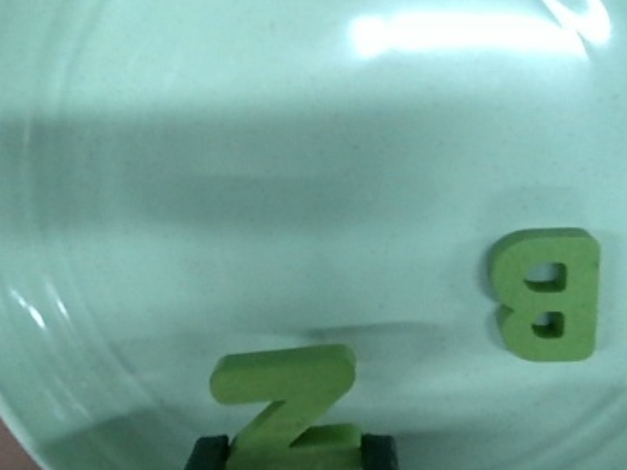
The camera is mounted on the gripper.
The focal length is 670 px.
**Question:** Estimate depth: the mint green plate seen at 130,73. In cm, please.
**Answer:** roughly 16.0 cm

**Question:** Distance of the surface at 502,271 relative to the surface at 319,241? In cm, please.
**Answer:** roughly 4.4 cm

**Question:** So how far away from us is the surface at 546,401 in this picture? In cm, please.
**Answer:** roughly 16.6 cm

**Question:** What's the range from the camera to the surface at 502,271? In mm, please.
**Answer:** roughly 155 mm

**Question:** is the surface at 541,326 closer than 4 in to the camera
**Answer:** no

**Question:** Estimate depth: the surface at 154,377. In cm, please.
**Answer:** roughly 17.6 cm

